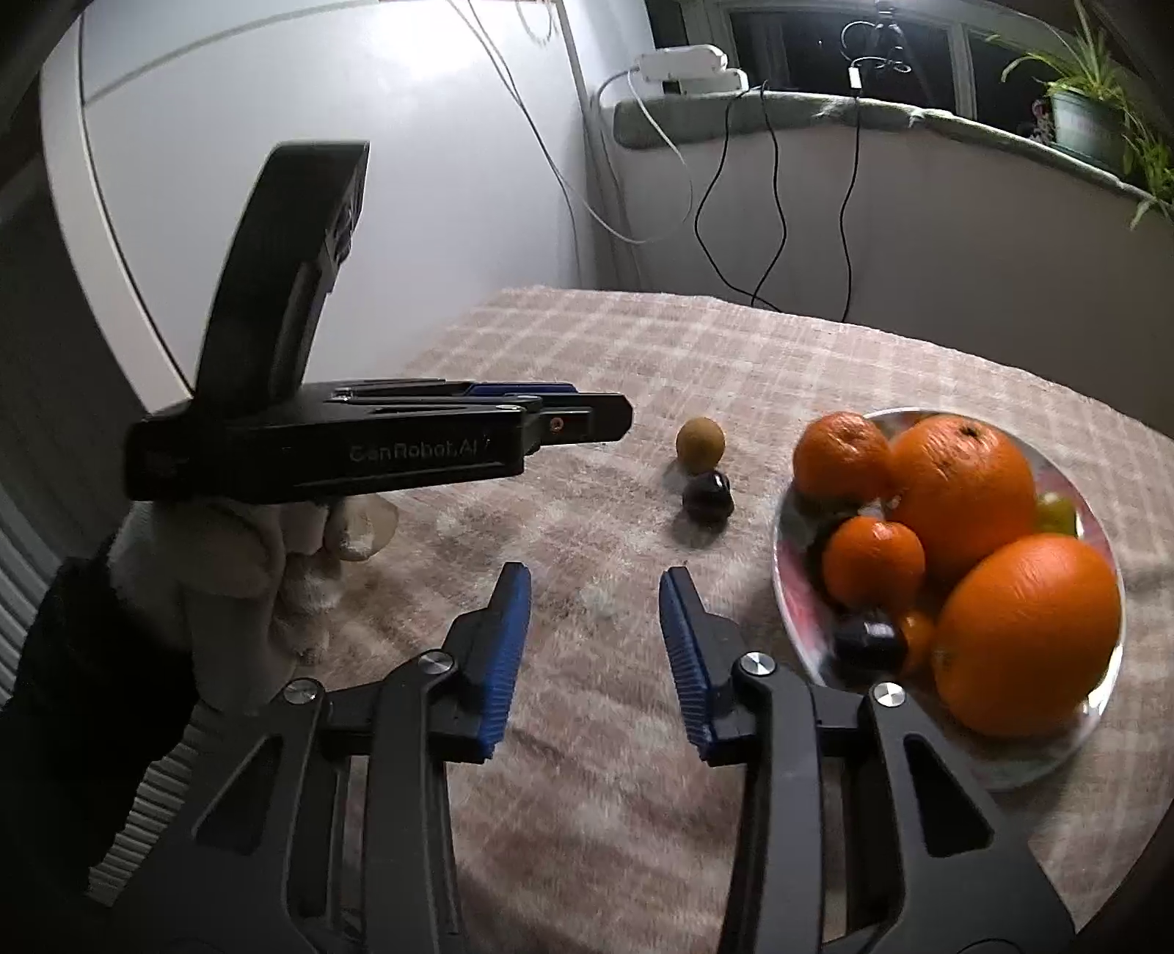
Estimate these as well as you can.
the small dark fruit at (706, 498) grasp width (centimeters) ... 2.3
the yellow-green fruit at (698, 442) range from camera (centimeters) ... 22.2
